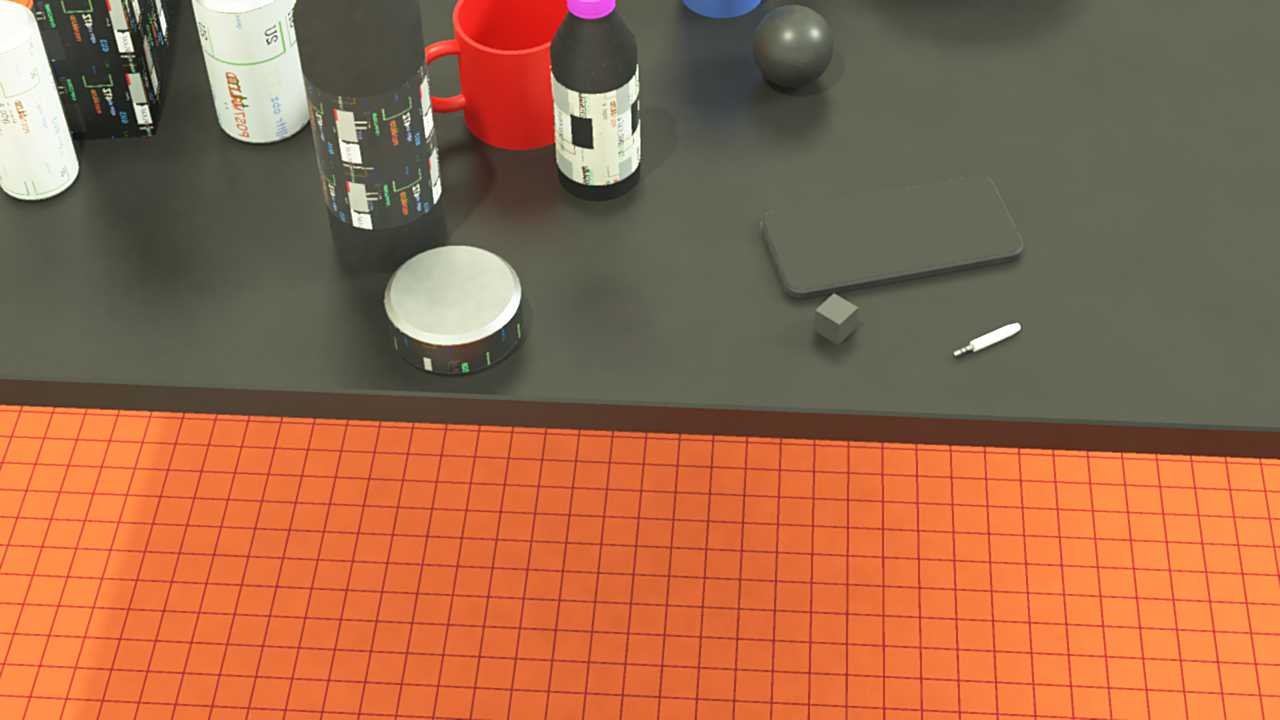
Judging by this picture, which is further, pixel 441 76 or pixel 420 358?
pixel 441 76

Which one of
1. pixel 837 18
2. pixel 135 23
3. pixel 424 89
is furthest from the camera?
pixel 837 18

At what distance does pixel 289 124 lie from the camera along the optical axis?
1446 mm

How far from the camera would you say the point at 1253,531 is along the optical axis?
203.5 centimetres

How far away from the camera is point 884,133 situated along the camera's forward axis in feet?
4.752

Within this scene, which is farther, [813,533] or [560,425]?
[813,533]

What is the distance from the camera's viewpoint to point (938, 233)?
53.97 inches

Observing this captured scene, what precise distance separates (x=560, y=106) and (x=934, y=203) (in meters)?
0.255

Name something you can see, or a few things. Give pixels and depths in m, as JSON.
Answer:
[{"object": "ball", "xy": [793, 46], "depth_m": 1.440}]

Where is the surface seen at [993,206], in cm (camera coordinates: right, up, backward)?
(23.3, 10.1, -138.7)

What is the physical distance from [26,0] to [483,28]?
4.452ft

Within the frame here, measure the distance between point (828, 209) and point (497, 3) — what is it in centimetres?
27.2

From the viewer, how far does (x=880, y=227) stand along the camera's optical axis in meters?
1.376

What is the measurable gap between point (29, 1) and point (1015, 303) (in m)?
1.676

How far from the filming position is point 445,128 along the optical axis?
146.1 cm

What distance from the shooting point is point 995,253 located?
1.358m

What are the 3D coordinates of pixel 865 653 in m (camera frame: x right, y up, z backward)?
(0.209, -0.272, -1.950)

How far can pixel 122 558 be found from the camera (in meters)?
2.041
